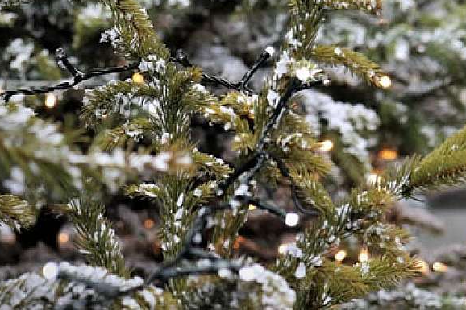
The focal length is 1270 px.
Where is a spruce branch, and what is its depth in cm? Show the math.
Pixel: (96, 236)
Edges: (74, 199), (122, 277)
Apparent size = √((122 - 74)² + (277 - 199)²) = 92 px
Real size ≈ 7.1 cm
Depth = focal length · real size / apparent size = 1270 · 7.1 / 92 = 98.0 cm
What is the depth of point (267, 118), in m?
0.951
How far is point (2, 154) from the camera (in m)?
0.751
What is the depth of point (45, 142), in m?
0.755
